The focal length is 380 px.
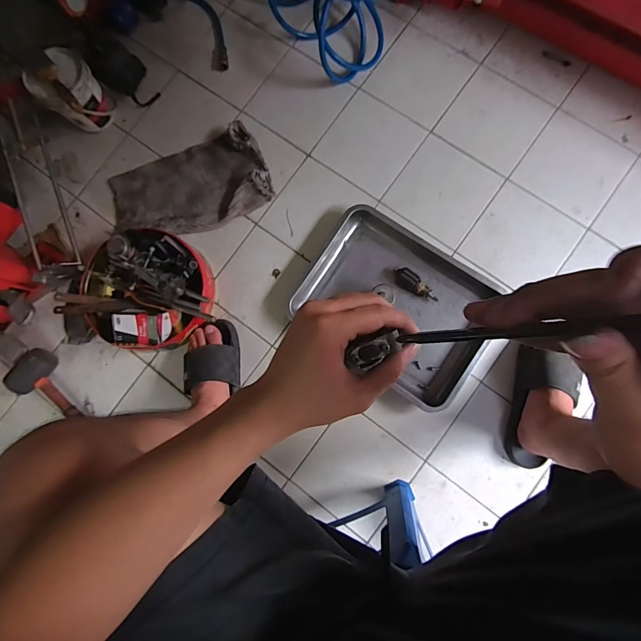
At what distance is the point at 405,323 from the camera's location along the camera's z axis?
11.21 inches

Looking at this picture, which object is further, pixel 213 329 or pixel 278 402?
pixel 213 329

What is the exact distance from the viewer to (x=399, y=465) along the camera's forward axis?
764 millimetres

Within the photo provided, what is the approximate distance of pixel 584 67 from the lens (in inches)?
32.24

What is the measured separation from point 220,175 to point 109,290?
361mm

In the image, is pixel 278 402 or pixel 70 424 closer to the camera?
pixel 278 402

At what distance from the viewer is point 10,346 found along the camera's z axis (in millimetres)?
853

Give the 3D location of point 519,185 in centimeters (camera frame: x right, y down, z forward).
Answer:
(43.4, -29.3, 80.3)

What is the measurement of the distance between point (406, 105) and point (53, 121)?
0.82 m

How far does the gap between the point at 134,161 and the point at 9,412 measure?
627 millimetres

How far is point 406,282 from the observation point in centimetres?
78.0

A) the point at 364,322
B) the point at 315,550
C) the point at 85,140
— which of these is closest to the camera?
the point at 364,322

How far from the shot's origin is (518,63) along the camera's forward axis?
0.83 meters

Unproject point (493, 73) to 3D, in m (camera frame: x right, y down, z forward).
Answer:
(0.392, -0.559, 0.836)

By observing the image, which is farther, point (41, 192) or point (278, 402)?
point (41, 192)

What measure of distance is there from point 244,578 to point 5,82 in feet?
3.51

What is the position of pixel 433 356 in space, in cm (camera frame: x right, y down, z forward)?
(23.6, 7.5, 77.4)

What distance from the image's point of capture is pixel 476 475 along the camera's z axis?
0.74 m

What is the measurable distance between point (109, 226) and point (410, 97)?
29.76 inches

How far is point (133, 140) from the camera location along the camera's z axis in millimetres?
896

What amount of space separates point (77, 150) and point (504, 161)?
996mm

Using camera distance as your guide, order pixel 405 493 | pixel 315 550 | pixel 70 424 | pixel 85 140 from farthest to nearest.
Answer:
pixel 85 140
pixel 405 493
pixel 315 550
pixel 70 424

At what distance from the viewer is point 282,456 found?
2.774 feet
